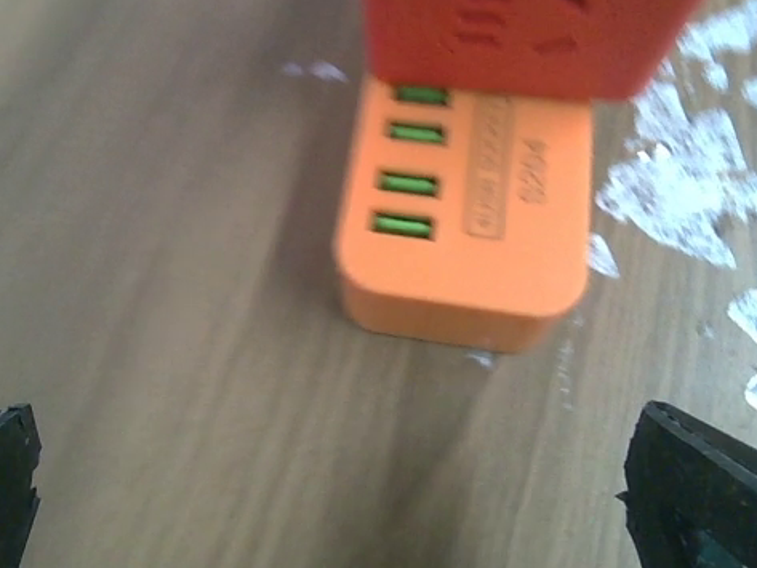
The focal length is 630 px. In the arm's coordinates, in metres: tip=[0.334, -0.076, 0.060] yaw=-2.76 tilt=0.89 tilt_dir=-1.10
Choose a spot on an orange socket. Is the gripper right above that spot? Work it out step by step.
Orange socket: pixel (463, 244)
Spot straight below the gripper: (354, 467)
Error right in the picture ≈ 0.025 m
Error up in the picture ≈ 0.038 m
Picture right, in the arm's axes = (cos(yaw), sin(yaw)) = (cos(-2.76), sin(-2.76)) = (-0.928, -0.372)
Picture up, in the arm's axes = (-sin(yaw), cos(yaw)) = (0.372, -0.928)
Move = error right × picture right + error up × picture up = 0.025 × (-0.928, -0.372) + 0.038 × (0.372, -0.928) = (-0.009, -0.045) m
Target = tip + move = (0.334, -0.076) + (-0.009, -0.045) = (0.325, -0.121) m
Distance to move = √((-0.009)² + (-0.045)²) = 0.046 m
Lined up (within 0.02 m)? 0.046 ≥ 0.02, so no
